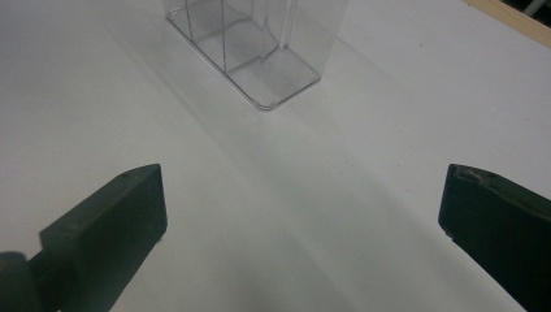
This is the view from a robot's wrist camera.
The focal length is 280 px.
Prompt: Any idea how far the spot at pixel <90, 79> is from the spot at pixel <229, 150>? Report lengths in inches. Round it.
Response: 4 inches

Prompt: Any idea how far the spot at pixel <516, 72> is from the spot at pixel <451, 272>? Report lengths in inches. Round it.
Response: 8 inches

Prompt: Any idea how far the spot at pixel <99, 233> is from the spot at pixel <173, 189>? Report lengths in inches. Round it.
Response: 4 inches

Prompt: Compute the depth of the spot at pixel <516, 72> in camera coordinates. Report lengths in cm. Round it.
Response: 24 centimeters

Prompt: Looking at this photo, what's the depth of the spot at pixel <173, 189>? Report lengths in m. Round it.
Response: 0.15 meters

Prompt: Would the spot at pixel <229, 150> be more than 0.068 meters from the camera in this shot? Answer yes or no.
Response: yes

